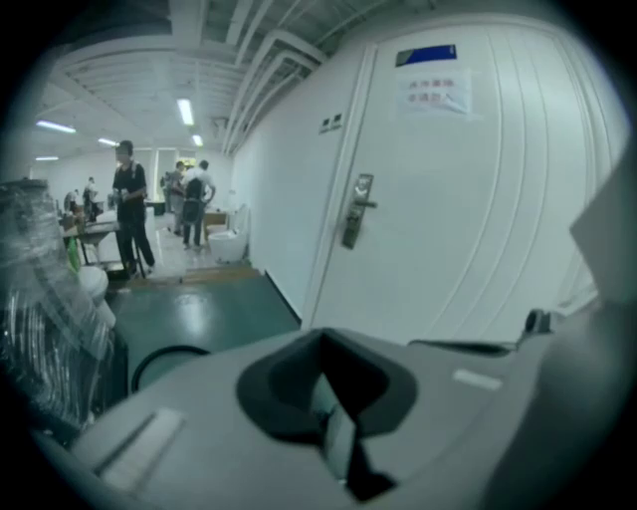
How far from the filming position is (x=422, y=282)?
452mm

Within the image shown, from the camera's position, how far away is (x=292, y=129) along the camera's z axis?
1088 mm

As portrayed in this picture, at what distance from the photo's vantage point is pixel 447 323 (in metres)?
0.383

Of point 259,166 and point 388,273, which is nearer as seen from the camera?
point 388,273

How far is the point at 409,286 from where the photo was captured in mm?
489

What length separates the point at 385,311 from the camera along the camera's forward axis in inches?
22.42

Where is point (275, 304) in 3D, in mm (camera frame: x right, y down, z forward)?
(-429, 467, 1343)

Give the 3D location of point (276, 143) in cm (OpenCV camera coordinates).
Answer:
(-47.7, -119.5, 135.8)

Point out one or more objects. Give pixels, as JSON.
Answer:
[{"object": "printed notice", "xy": [434, 94]}]

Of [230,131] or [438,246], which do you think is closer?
[438,246]

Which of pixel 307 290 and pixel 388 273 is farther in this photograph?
pixel 307 290

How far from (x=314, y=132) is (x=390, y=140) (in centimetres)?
63.6

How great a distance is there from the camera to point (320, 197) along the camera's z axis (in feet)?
2.810

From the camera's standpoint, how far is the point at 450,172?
1.127 ft

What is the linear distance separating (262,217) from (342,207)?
1336 mm

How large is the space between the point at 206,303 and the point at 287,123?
1849 millimetres

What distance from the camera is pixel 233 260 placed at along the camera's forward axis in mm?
2333

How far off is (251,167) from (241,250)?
1.419 m
